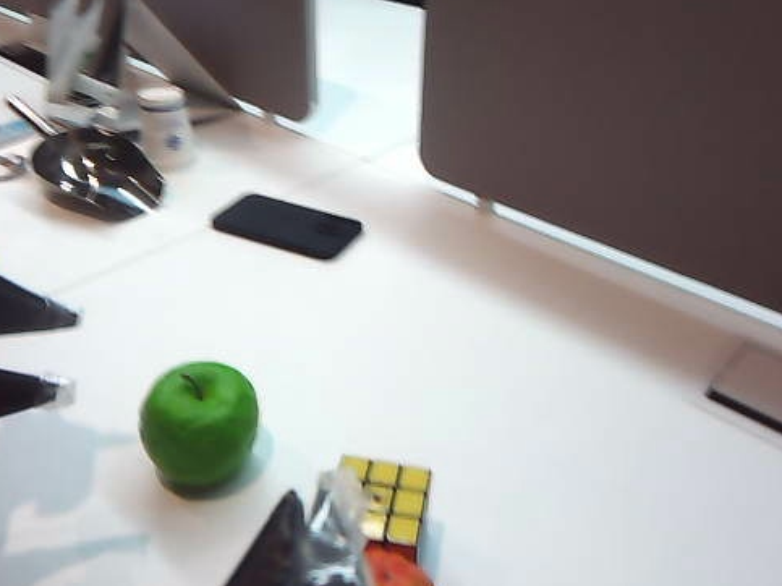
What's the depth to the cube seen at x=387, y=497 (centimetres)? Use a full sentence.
The camera sees the cube seen at x=387, y=497 at a depth of 43.8 cm.
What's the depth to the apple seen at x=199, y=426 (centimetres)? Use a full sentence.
The camera sees the apple seen at x=199, y=426 at a depth of 47.9 cm.
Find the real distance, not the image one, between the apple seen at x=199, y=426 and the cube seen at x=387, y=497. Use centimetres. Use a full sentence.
Taking depth into account, the apple seen at x=199, y=426 and the cube seen at x=387, y=497 are 13.2 cm apart.
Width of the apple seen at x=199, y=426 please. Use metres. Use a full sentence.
The apple seen at x=199, y=426 has a width of 0.078 m.
